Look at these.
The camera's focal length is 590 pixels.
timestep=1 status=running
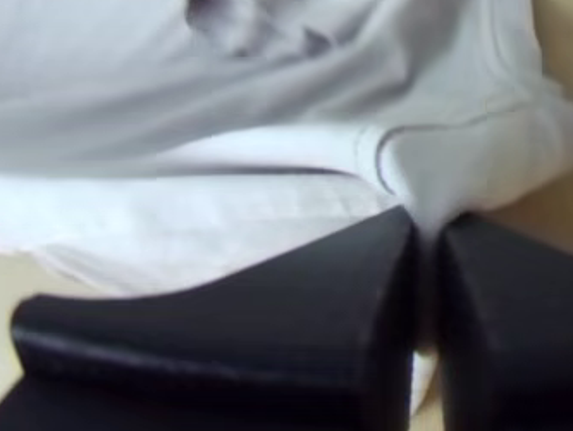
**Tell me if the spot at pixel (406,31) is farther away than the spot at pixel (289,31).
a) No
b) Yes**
a

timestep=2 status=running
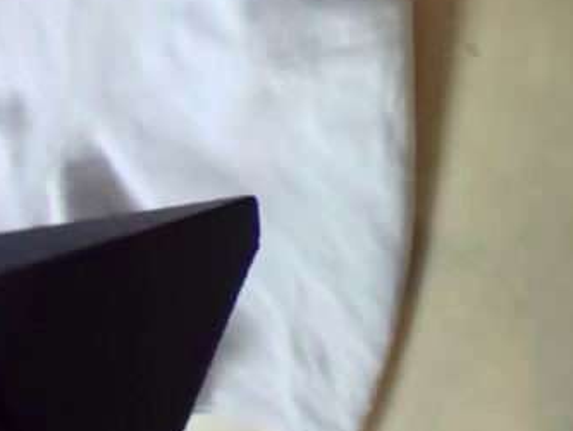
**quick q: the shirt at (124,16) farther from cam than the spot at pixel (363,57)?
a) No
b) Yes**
b

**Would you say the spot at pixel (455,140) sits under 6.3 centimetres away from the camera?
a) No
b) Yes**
a

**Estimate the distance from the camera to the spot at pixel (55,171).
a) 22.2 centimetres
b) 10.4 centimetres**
a

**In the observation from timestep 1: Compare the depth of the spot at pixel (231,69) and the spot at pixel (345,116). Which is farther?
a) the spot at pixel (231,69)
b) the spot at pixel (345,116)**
a

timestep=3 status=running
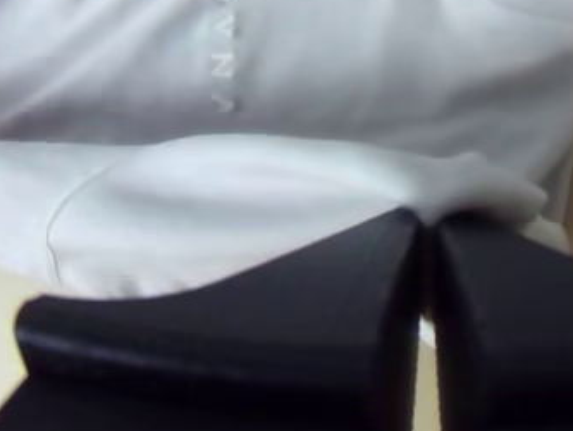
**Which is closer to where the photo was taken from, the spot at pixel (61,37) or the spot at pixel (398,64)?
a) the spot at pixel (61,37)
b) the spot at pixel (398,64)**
b

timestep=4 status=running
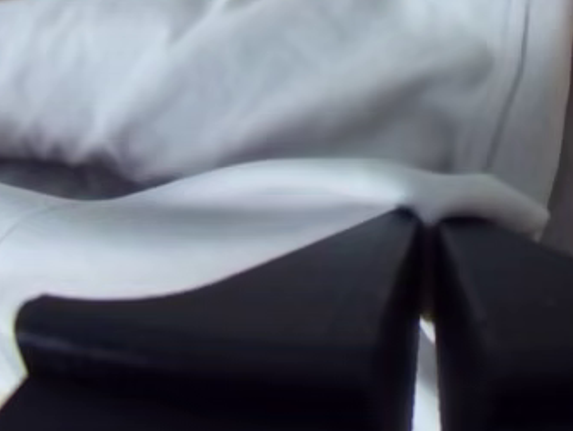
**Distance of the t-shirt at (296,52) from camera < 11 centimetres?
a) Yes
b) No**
b

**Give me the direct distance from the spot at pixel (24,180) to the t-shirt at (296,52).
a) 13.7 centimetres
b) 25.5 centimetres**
a

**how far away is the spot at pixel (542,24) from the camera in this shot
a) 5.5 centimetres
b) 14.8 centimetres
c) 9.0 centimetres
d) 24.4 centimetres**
b

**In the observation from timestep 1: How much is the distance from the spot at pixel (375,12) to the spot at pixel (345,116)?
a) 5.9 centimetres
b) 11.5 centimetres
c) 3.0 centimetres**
a

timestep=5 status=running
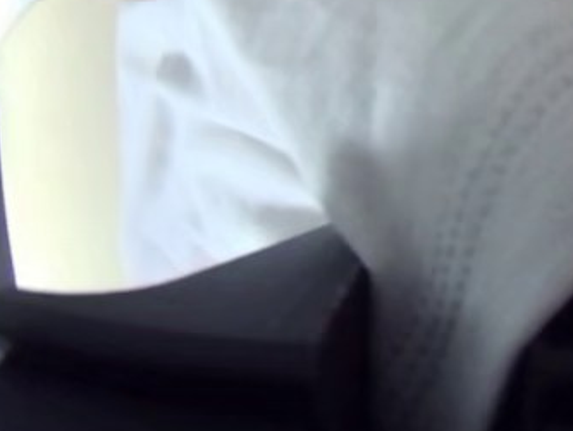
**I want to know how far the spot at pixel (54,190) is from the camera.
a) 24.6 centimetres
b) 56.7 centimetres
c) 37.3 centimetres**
b

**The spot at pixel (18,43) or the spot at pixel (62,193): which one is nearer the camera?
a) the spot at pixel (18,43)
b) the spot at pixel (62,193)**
b

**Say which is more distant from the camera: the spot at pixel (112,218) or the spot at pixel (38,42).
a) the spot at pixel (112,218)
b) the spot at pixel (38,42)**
b

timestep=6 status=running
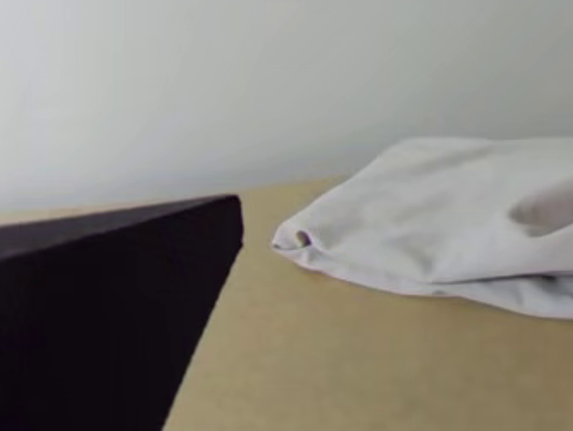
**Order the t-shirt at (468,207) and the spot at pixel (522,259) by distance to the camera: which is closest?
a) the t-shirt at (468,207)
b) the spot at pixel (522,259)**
b

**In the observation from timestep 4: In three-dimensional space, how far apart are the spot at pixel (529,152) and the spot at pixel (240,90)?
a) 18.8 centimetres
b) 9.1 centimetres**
b

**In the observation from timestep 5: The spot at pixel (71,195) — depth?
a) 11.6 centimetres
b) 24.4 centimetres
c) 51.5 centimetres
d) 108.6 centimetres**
c

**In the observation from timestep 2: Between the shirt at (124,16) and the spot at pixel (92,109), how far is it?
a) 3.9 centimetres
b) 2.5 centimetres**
a

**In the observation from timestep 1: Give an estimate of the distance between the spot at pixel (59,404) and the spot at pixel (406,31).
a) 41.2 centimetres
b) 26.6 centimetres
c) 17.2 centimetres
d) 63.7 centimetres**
b

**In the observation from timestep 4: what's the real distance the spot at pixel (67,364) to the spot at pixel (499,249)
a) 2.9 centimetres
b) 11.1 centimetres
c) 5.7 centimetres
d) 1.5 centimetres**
c

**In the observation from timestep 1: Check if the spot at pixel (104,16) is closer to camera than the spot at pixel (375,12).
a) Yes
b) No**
b

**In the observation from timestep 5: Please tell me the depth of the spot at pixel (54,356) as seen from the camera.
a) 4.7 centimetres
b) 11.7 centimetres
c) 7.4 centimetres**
a

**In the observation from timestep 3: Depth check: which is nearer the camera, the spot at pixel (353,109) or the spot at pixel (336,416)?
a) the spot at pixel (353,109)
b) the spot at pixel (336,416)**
b

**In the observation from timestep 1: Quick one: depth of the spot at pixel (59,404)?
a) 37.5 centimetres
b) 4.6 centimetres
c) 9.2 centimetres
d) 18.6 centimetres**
b

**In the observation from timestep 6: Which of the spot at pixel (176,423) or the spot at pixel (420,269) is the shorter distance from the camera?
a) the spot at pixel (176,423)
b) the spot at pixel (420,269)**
a

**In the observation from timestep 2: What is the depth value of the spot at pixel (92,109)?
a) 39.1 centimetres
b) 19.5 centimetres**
b

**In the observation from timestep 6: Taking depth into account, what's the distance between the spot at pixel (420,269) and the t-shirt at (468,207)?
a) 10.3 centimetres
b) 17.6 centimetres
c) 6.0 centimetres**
c

